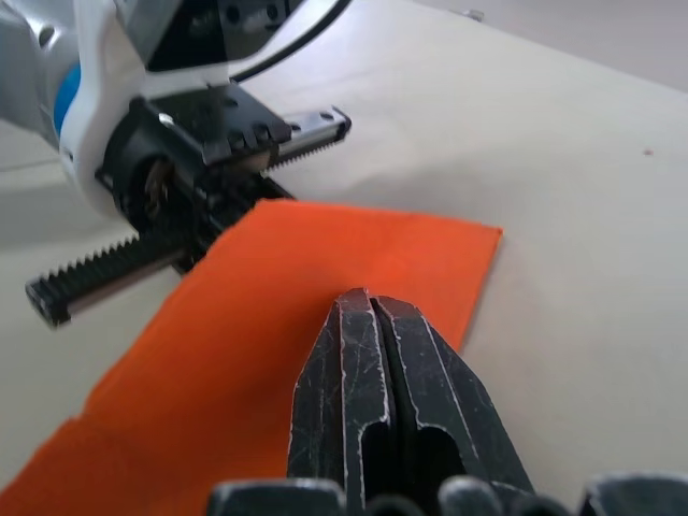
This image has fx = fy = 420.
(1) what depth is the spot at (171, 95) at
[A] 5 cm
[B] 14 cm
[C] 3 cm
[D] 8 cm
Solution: [B] 14 cm
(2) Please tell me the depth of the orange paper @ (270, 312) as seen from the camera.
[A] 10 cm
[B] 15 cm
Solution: [A] 10 cm
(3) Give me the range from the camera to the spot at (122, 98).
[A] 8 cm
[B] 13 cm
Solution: [B] 13 cm
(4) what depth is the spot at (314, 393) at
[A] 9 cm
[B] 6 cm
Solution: [B] 6 cm
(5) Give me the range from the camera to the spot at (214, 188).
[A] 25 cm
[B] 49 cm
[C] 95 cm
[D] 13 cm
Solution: [D] 13 cm
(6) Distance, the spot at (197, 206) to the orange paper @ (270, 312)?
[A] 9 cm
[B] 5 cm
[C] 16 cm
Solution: [B] 5 cm
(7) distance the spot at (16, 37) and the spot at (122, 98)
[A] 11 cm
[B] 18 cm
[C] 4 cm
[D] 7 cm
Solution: [C] 4 cm
